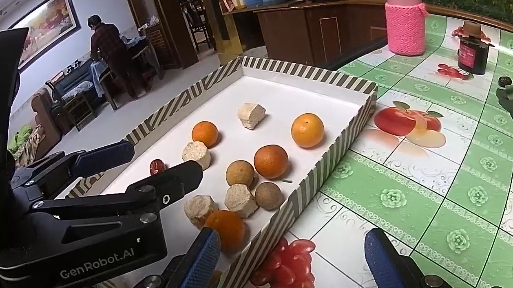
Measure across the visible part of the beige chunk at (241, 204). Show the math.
Real size ≈ 2.9 cm
Edge pixels: (230, 186), (248, 216)
Size in the image = √((248 - 230)² + (216 - 186)²) = 35 px
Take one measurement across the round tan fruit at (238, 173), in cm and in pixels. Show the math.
Real size ≈ 2.5 cm
Edge pixels: (226, 173), (254, 173)
Size in the image = 254 - 226 = 28 px
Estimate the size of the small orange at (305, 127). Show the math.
Real size ≈ 3.2 cm
Edge pixels: (298, 116), (317, 144)
Size in the image = √((317 - 298)² + (144 - 116)²) = 34 px
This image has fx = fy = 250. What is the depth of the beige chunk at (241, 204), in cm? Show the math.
Distance = focal length × real size / size in the image = 250 × 2.9 / 35 = 20.7 cm
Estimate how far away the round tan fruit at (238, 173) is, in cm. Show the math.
Distance = focal length × real size / size in the image = 250 × 2.5 / 28 = 22.3 cm
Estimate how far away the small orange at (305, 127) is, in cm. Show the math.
Distance = focal length × real size / size in the image = 250 × 3.2 / 34 = 23.5 cm
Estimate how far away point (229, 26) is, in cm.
183.7
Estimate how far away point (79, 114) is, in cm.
270.9
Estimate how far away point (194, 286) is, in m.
0.080
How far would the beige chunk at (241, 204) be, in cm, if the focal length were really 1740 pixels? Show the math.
Distance = focal length × real size / size in the image = 1740 × 2.9 / 35 = 144.2 cm
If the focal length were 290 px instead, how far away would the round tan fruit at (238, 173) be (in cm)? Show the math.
Distance = focal length × real size / size in the image = 290 × 2.5 / 28 = 25.9 cm
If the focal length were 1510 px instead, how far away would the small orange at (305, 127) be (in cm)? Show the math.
Distance = focal length × real size / size in the image = 1510 × 3.2 / 34 = 142.1 cm
